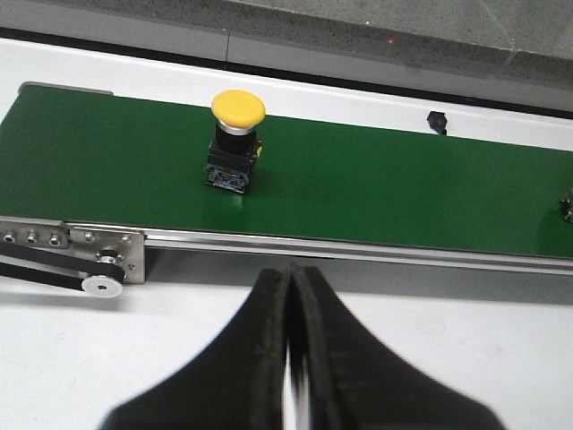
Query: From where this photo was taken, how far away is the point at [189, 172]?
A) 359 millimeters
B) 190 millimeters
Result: A
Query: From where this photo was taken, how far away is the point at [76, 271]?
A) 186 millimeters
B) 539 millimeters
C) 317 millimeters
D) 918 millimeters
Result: C
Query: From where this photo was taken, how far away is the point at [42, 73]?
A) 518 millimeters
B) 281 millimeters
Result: A
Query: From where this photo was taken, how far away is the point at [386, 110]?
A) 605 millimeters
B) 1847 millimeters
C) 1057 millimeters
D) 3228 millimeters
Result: A
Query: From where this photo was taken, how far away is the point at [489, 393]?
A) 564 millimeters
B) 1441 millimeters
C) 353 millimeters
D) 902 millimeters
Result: C
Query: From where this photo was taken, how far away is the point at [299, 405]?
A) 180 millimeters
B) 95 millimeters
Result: B
